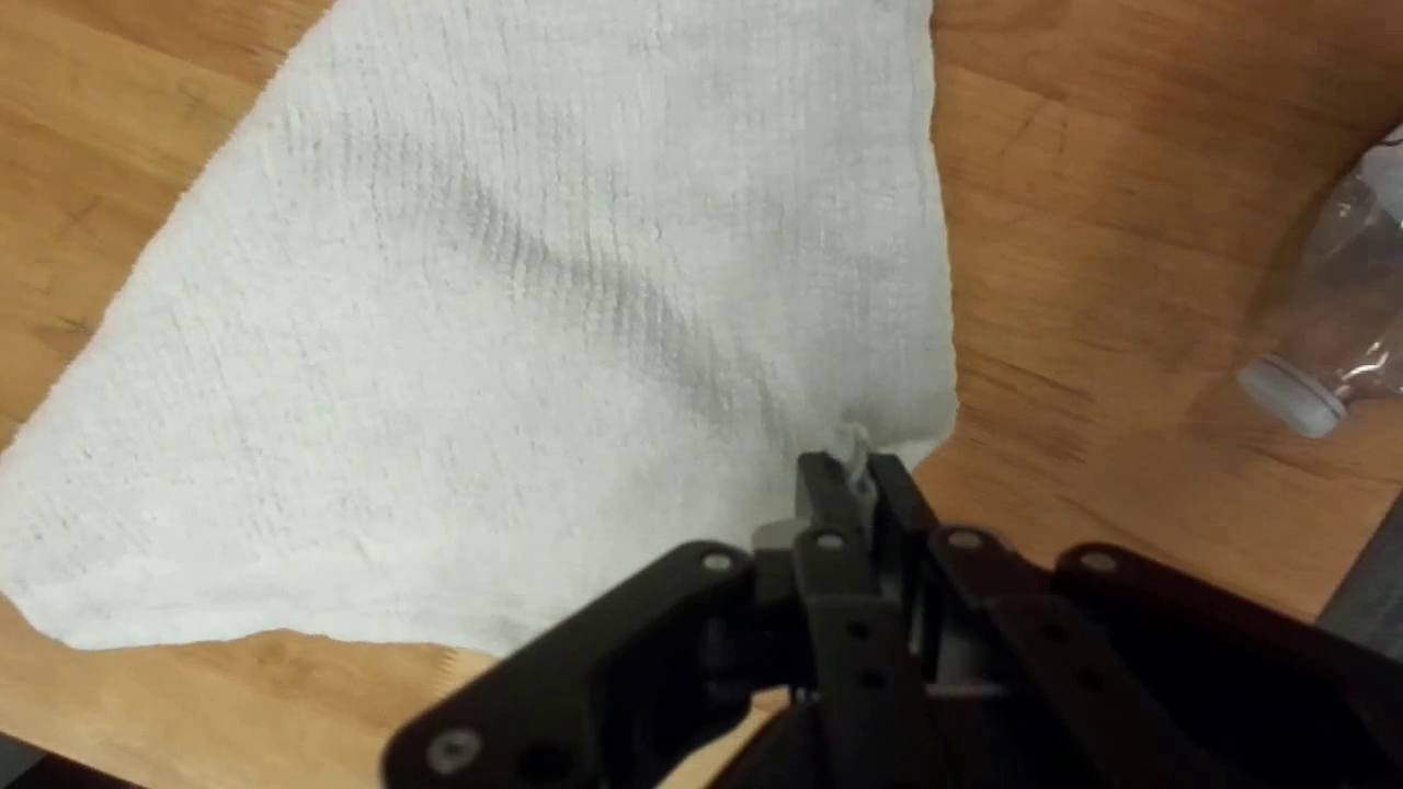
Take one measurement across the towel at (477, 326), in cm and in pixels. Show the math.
Actual size ≈ 28.6 cm
Edge pixels: (101, 326), (949, 326)
Size in the image = 949 - 101 = 848 px
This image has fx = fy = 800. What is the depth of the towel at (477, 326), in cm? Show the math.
Distance from the camera = focal length · actual size / size in the image = 800 · 28.6 / 848 = 27.0 cm
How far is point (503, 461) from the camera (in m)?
0.27
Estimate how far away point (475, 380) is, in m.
0.27
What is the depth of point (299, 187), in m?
0.25
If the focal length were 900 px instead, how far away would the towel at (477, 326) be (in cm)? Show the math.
Distance from the camera = focal length · actual size / size in the image = 900 · 28.6 / 848 = 30.4 cm
